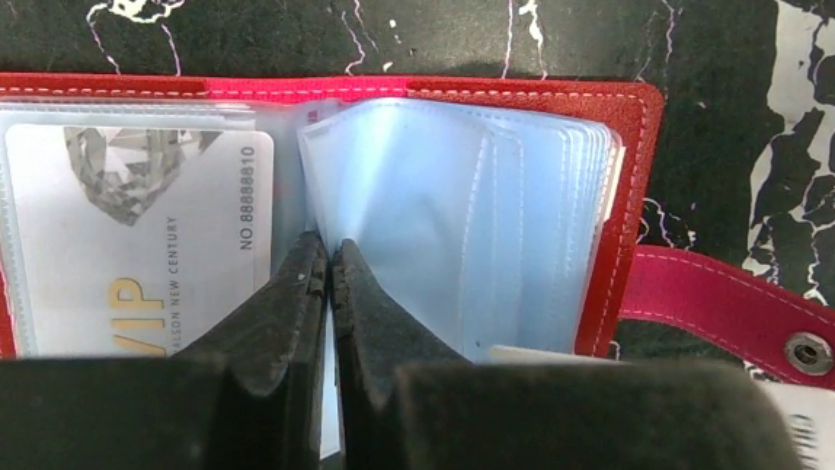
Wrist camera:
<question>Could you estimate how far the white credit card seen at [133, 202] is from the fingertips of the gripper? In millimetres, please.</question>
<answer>46</answer>
